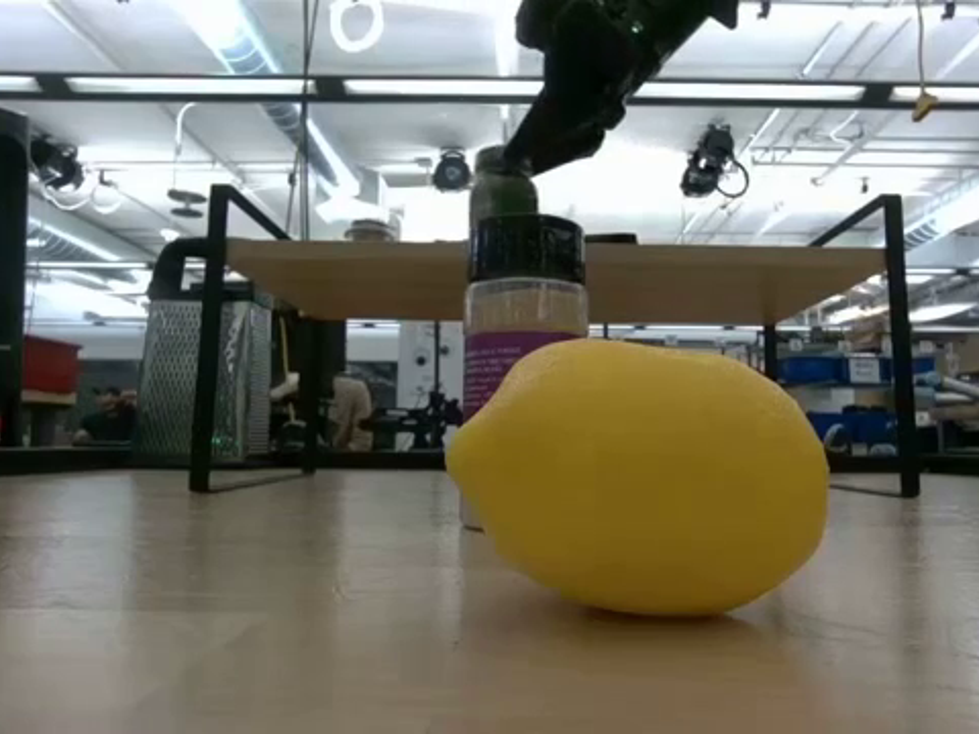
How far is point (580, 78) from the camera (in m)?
0.461
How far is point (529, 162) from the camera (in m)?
0.551
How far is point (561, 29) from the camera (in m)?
0.454
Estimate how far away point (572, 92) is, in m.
0.483
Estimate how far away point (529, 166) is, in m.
0.551
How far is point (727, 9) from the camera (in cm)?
51.1
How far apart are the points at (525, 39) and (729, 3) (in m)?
0.160
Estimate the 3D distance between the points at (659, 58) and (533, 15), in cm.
10.1
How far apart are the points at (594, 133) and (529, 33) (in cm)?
10.4
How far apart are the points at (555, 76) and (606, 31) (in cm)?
5.5
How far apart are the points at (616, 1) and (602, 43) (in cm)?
9.7
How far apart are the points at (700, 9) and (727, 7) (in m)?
0.020
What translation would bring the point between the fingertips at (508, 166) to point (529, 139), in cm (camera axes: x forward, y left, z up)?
-3.6, -1.6, 0.9
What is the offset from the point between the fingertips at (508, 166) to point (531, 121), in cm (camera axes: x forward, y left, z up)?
-3.8, -1.7, 2.1
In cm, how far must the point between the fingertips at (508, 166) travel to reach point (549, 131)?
5.2
